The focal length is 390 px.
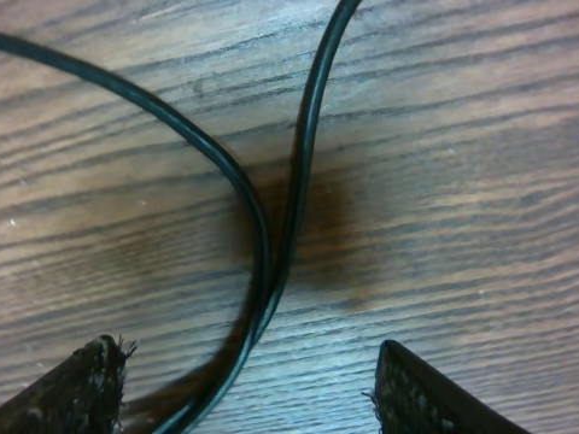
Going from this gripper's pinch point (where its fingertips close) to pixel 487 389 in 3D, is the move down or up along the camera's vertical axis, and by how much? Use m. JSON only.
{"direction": "down", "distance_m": 0.019}

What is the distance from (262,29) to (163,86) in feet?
0.10

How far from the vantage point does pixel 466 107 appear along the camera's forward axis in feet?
0.36

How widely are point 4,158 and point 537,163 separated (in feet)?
0.49

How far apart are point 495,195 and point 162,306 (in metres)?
0.10

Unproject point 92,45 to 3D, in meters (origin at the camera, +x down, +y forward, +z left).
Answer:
(-0.047, 0.101, 0.054)

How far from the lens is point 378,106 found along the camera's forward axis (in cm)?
10.8

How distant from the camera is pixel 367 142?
11.0 cm

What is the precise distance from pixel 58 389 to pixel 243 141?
73mm

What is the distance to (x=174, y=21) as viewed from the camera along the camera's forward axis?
0.332 feet

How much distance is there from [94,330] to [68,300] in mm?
13

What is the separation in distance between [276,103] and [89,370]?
0.08 m

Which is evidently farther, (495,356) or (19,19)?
(495,356)

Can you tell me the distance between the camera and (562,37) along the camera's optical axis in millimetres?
106

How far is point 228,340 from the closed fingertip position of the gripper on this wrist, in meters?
0.03

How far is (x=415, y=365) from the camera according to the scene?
79 mm

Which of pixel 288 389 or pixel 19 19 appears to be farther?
pixel 288 389

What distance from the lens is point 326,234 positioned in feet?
0.37

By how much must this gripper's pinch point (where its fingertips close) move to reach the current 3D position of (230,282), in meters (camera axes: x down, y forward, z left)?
(-0.015, 0.021, 0.009)

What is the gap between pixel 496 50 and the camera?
106 mm

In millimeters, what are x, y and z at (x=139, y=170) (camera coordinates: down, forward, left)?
(-13, 109, 43)

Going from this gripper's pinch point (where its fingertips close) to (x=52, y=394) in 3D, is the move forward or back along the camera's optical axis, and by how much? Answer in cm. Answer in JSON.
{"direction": "back", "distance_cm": 3.2}

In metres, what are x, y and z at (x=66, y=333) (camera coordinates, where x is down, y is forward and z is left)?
(0.037, 0.117, 0.070)

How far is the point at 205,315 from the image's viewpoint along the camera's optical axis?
11.8 cm
